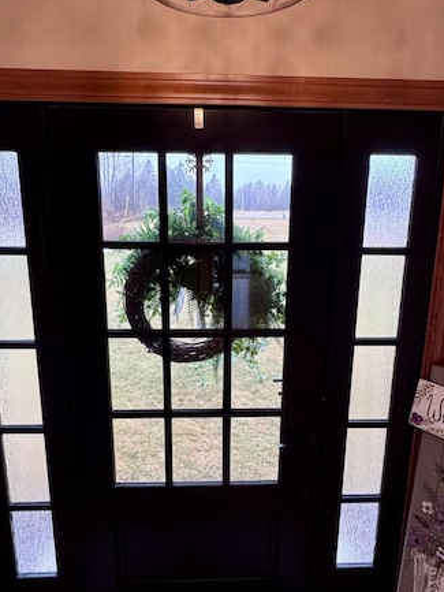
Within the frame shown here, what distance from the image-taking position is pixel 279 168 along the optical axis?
1.54 meters

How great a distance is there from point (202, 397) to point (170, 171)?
0.80 m

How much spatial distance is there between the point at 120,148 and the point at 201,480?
124 cm

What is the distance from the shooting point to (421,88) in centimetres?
146

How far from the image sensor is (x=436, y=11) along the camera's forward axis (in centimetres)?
144

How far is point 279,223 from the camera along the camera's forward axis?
158 centimetres

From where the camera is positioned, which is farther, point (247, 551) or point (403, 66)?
point (247, 551)

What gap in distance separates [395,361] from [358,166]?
0.71m

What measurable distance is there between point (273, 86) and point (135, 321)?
89cm

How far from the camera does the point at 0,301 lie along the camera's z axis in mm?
1624

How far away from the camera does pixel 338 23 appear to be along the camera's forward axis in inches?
56.7

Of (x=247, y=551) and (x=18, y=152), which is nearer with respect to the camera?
(x=18, y=152)

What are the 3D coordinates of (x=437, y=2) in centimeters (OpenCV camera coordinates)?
(66, -89, 143)

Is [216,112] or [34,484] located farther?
[34,484]

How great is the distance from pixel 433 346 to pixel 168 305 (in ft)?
3.12

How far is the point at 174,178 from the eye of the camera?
154 centimetres

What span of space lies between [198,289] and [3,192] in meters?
0.71

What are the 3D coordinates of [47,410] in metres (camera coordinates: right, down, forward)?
(-0.63, 0.42, 1.69)

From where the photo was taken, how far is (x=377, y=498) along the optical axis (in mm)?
1811

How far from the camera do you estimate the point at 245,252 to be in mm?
1594

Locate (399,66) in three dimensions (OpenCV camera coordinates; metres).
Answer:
(0.55, -0.71, 1.46)
